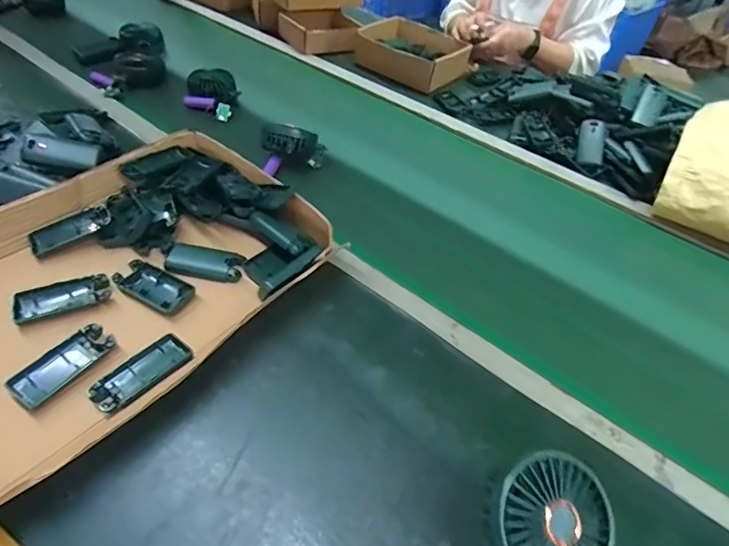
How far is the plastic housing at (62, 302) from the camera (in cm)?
52.1
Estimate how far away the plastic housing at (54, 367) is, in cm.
46.8
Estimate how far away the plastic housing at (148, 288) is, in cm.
54.1
